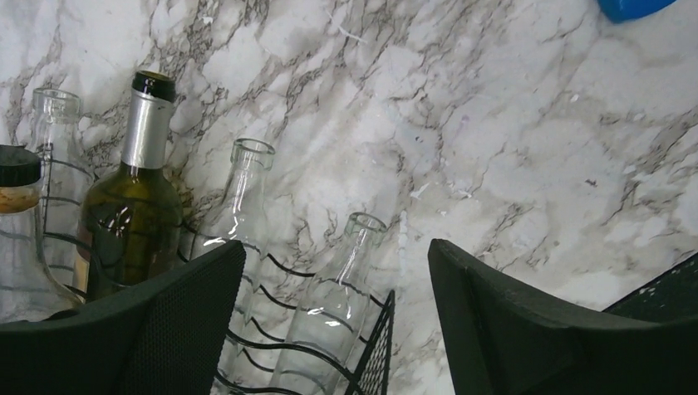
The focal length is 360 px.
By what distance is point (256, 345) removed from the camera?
1.188 ft

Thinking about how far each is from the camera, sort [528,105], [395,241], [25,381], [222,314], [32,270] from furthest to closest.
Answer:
[395,241] → [528,105] → [32,270] → [222,314] → [25,381]

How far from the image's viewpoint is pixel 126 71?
1.057ft

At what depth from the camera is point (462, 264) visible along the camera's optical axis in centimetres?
11.2

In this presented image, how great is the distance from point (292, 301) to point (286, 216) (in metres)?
0.086

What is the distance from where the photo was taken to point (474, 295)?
0.096 m

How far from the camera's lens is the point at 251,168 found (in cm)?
25.5

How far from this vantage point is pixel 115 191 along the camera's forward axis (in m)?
0.275

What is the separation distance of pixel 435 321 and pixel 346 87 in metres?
0.219

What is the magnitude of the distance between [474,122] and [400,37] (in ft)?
0.277

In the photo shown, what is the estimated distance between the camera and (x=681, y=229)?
264mm

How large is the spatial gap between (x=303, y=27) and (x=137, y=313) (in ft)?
0.853

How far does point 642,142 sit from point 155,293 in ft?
1.033

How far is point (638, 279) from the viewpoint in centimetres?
27.9

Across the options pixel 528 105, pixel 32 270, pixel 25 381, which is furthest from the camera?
pixel 528 105

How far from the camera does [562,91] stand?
0.257m

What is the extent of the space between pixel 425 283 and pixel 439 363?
0.084 metres

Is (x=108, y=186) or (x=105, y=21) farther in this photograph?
(x=105, y=21)

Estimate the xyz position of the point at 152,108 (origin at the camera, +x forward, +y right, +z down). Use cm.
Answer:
(25.9, -14.1, -6.4)

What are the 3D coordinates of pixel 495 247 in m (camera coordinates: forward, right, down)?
(0.295, 0.121, 0.042)

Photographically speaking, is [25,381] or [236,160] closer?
[25,381]

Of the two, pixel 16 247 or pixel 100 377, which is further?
pixel 16 247

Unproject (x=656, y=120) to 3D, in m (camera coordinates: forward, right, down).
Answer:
(0.250, 0.218, -0.054)
